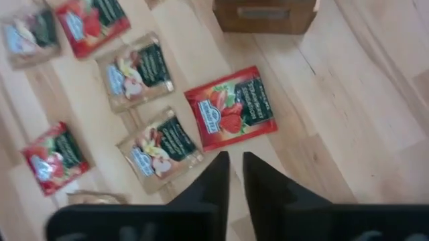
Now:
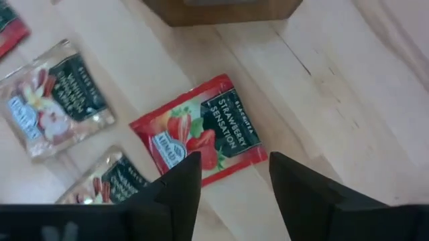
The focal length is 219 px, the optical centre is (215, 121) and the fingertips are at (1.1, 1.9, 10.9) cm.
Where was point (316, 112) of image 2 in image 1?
[316, 101]
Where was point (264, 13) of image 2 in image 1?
[287, 29]
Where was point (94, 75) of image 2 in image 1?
[165, 57]
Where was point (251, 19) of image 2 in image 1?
[278, 32]
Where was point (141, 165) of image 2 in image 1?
[185, 123]
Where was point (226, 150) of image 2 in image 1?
[248, 120]
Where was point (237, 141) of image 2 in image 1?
[257, 114]
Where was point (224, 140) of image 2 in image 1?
[248, 111]
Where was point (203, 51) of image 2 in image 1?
[242, 49]
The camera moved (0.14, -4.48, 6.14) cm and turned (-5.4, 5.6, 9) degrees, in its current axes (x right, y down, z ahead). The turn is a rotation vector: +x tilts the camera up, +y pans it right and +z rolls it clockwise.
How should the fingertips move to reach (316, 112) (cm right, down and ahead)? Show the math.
Same point in image 1: (316, 101)
Lens distortion: small
Without the rotation = (316, 101) rotated by (5.4, -5.6, -9) degrees = (287, 68)
Parallax in y = 68 − 112 = -44 px
Pixels from centre = 68 − 121 = -53 px
Depth = (focal length × move down − pixels from centre × move ahead) / parallax = (219 × (-4.48) − (-53) × 6.14) / (-44) = (-981.12 − (-325.42)) / (-44) = -655.7 / (-44) = 14.9 cm
Right of the camera = (x − centre x) × depth / focal length = (316 − 215) × 14.9 / 219 = 6.9 cm
Down from the camera = (y − centre y) × depth / focal length = (112 − 121) × 14.9 / 219 = -0.6 cm
From the fingertips = (right, down, depth) − fingertips = (6.9, -0.6, 14.9) − (1.1, 1.9, 10.9) = (5.8, -2.5, 4.0) cm
Between the fingers? no
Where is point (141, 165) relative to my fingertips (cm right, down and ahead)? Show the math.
Same point in image 1: (185, 123)
Lens distortion: small
Without the rotation = (185, 123) rotated by (5.4, -5.6, -9) degrees = (162, 109)
Parallax in y = 109 − 165 = -56 px
Pixels from centre = 109 − 121 = -12 px
Depth = (focal length × move down − pixels from centre × move ahead) / parallax = (219 × (-4.48) − (-12) × 6.14) / (-56) = (-981.12 − (-73.68)) / (-56) = -907.44 / (-56) = 16.2 cm
Right of the camera = (x − centre x) × depth / focal length = (141 − 215) × 16.2 / 219 = -5.5 cm
Down from the camera = (y − centre y) × depth / focal length = (165 − 121) × 16.2 / 219 = 3.3 cm
From the fingertips = (right, down, depth) − fingertips = (-5.5, 3.3, 16.2) − (1.1, 1.9, 10.9) = (-6.6, 1.4, 5.3) cm
Between the fingers? no
